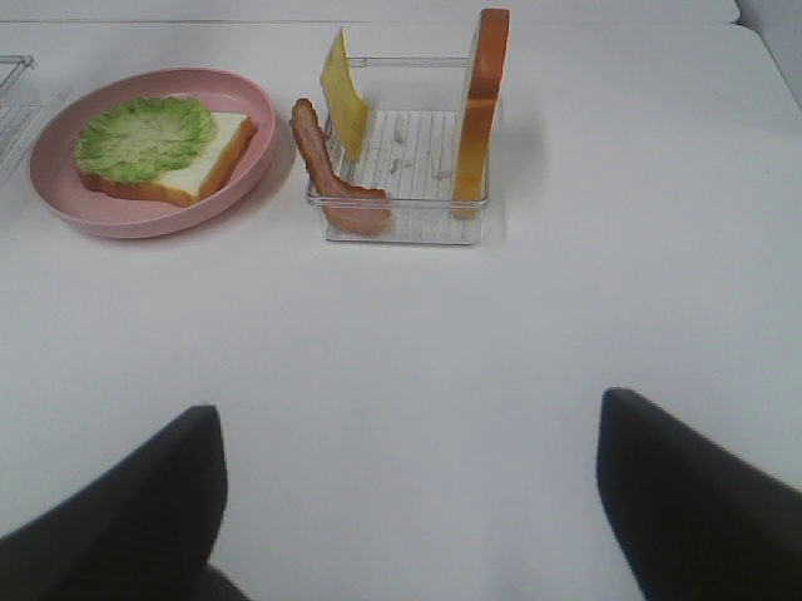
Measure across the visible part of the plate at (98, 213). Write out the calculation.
Actual size ≈ 19.9 cm
Opposite edges: (37, 192), (274, 113)
Size in the image = √((274 - 37)² + (192 - 113)²) = 250 px
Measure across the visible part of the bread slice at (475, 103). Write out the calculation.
Actual size ≈ 2.1 cm
Opposite edges: (464, 101), (494, 107)
Size in the image = √((494 - 464)² + (107 - 101)²) = 31 px
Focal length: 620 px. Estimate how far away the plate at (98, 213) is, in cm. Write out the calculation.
Depth = focal length · actual size / size in the image = 620 · 19.9 / 250 = 49.4 cm
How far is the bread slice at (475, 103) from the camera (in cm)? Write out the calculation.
Depth = focal length · actual size / size in the image = 620 · 2.1 / 31 = 42.0 cm
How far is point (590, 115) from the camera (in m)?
0.574
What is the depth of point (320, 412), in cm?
38.9
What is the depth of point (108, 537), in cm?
7.6
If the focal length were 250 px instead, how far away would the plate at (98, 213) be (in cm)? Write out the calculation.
Depth = focal length · actual size / size in the image = 250 · 19.9 / 250 = 19.9 cm
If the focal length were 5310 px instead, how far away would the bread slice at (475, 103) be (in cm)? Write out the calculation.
Depth = focal length · actual size / size in the image = 5310 · 2.1 / 31 = 359.7 cm
